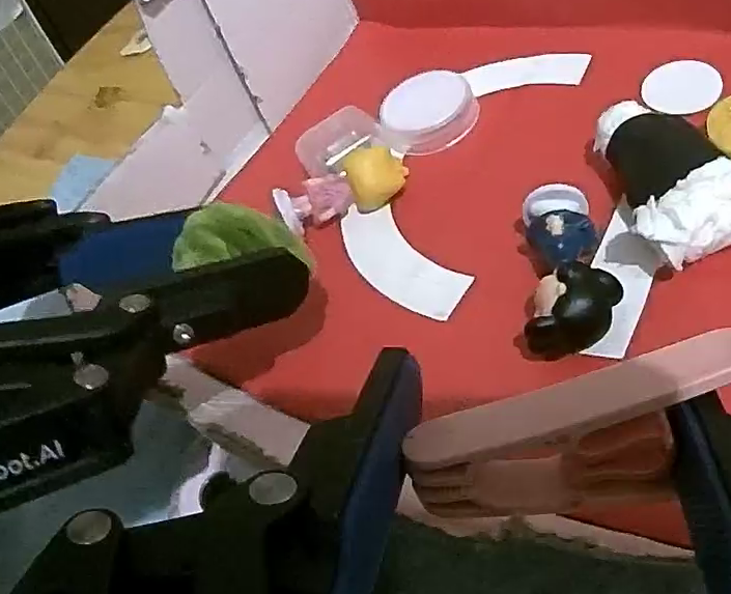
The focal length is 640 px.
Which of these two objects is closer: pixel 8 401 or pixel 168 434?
pixel 8 401

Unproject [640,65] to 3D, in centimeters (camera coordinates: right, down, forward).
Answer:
(10.9, -9.3, 22.9)

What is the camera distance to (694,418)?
0.287 ft

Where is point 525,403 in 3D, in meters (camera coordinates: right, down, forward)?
(0.025, 0.018, 0.102)

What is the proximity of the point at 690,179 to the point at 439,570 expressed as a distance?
13.0 centimetres

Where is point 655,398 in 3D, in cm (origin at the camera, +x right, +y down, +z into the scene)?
(4.4, 1.7, 9.1)

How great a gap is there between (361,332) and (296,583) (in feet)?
0.447

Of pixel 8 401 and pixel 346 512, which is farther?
pixel 8 401

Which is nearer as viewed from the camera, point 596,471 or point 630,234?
point 596,471

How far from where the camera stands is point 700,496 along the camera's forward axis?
0.080 metres

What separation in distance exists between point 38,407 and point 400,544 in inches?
4.05

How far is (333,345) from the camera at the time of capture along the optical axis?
20.7 cm

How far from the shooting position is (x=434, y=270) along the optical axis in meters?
0.211

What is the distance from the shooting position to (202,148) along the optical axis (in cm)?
27.9

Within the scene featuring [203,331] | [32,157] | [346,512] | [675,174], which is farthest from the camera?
[32,157]

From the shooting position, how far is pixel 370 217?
0.238 meters

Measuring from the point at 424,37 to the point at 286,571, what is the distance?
0.277 metres

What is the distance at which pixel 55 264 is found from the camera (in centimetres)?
17.2

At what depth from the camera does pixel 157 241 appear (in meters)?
0.179

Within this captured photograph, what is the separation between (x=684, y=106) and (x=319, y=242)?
0.481ft

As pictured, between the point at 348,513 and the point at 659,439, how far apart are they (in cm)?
5.0

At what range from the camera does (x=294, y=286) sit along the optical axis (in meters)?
0.165

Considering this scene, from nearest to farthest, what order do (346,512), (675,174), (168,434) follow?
(346,512)
(675,174)
(168,434)
